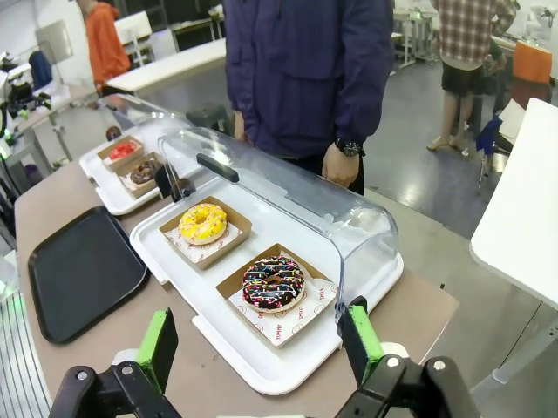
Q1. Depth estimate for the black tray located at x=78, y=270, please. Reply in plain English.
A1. The camera depth at the black tray located at x=78, y=270 is 0.506 m.

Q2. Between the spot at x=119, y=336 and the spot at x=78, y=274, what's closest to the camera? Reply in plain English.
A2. Of the spot at x=119, y=336 and the spot at x=78, y=274, the lower depth value goes to the spot at x=119, y=336.

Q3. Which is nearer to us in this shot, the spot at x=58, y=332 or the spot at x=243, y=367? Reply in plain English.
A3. Looking at the spot at x=58, y=332 and the spot at x=243, y=367, what sits nearer the lens is the spot at x=243, y=367.

